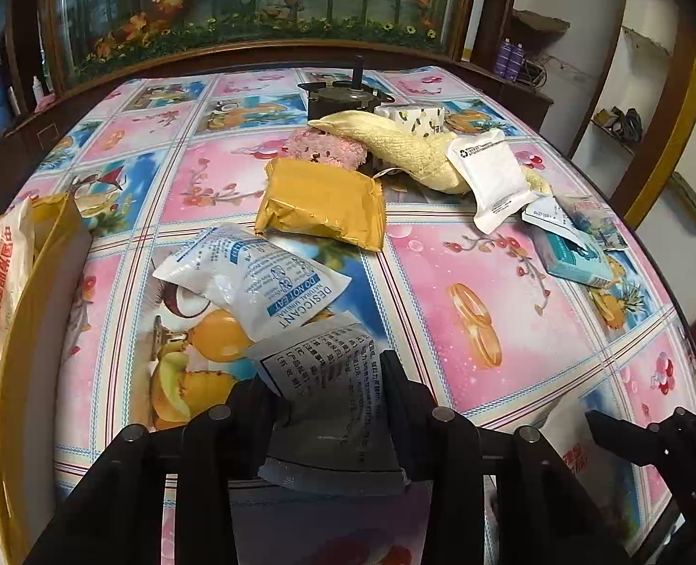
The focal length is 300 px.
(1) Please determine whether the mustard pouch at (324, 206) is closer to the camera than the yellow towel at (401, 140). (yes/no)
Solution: Yes
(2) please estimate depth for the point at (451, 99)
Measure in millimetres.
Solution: Approx. 401 mm
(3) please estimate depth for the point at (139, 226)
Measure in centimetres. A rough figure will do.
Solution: Approx. 17 cm
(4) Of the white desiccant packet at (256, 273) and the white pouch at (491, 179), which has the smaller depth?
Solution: The white desiccant packet
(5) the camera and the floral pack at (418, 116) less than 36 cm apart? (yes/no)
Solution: Yes
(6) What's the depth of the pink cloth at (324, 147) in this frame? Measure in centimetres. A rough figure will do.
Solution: Approx. 19 cm
